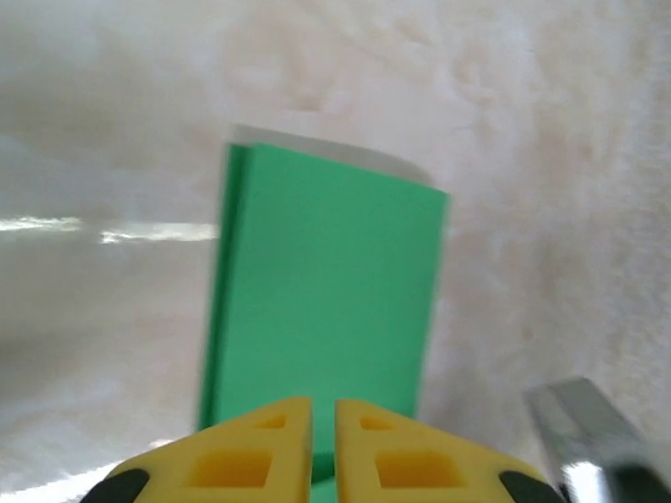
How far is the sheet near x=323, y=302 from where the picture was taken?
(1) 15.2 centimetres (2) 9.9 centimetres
(1) 15.2 centimetres
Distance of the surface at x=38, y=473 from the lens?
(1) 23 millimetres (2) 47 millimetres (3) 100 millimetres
(3) 100 millimetres
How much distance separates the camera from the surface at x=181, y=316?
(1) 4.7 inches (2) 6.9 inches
(1) 4.7 inches
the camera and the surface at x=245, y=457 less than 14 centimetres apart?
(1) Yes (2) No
(1) Yes
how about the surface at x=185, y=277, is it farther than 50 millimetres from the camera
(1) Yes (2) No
(1) Yes
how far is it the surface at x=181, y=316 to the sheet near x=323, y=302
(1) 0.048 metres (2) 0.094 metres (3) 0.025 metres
(1) 0.048 metres
